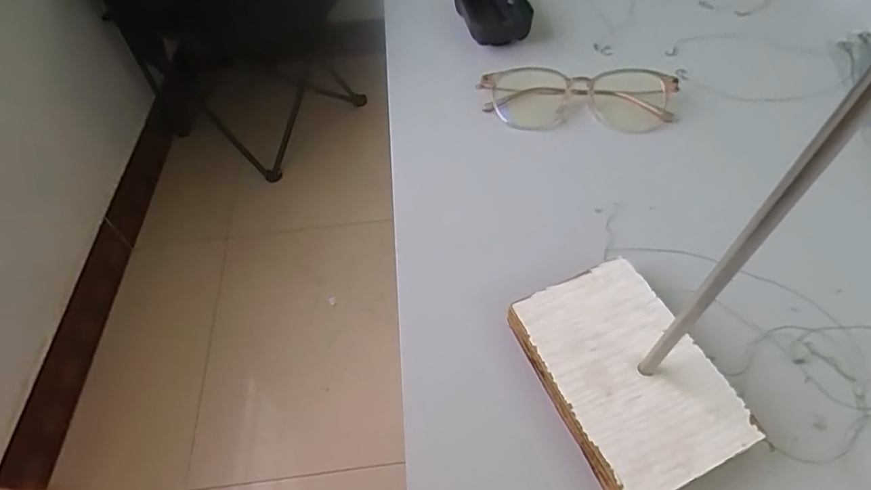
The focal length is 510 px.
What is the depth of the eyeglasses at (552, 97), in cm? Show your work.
Edge pixels: (476, 87), (679, 90)
Real size ≈ 14.0 cm
Apparent size = √((679 − 476)² + (90 − 87)²) = 203 px
Depth = focal length × real size ÷ apparent size = 510 × 14.0 ÷ 203 = 35.2 cm
